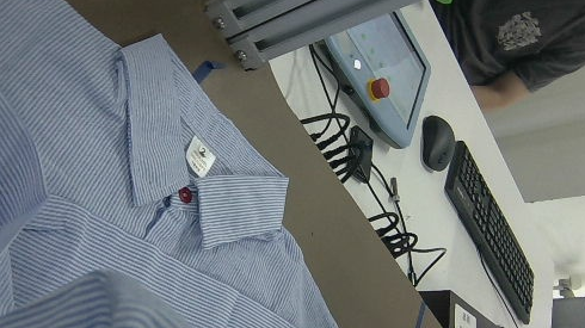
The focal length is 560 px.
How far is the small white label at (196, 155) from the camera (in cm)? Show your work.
Physical span ≈ 2.4 cm
Endpoints: (188, 147), (208, 169)
Apparent span = sqrt((208 - 188)^2 + (169 - 147)^2) = 30 px
Depth = focal length * physical span / apparent span = 560 * 2.4 / 30 = 44.8 cm
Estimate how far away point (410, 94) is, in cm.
91.2
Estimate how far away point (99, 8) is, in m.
0.373
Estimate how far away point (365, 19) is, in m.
0.399
